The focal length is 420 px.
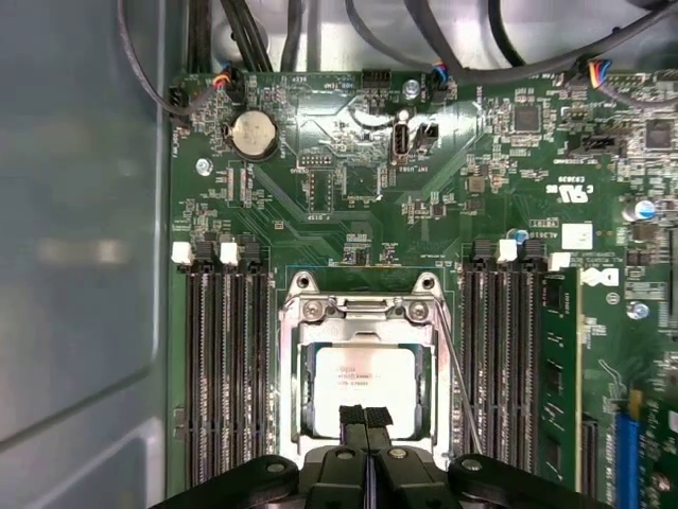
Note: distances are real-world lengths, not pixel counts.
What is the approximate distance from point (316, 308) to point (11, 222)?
0.112 metres

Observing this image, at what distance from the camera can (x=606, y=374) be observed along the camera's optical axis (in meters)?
0.184

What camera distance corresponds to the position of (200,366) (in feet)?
0.618

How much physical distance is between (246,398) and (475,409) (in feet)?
0.337

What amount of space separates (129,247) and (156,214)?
0.086 ft

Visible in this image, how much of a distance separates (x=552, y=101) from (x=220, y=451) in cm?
21.8

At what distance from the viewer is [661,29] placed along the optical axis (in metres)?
0.199

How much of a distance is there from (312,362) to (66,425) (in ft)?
0.303

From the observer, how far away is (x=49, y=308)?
0.396ft

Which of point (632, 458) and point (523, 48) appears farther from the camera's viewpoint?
point (523, 48)

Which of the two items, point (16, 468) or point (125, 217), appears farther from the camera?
point (125, 217)

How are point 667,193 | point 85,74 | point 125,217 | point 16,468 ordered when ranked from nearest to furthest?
point 16,468 → point 85,74 → point 125,217 → point 667,193

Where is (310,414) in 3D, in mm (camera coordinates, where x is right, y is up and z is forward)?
(-13, -71, 185)

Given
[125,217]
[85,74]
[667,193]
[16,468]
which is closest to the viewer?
[16,468]

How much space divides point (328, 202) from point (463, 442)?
0.404ft

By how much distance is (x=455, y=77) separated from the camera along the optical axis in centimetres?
17.6

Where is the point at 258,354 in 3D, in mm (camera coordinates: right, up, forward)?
(-36, -45, 188)

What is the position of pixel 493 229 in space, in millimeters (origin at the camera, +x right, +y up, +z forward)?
(69, 11, 188)

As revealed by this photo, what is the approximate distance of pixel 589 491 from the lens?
0.175 meters

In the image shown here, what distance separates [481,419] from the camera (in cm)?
18.4

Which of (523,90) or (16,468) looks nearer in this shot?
(16,468)

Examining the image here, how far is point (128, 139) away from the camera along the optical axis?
0.163 m

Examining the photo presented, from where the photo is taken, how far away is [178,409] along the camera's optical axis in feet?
0.621
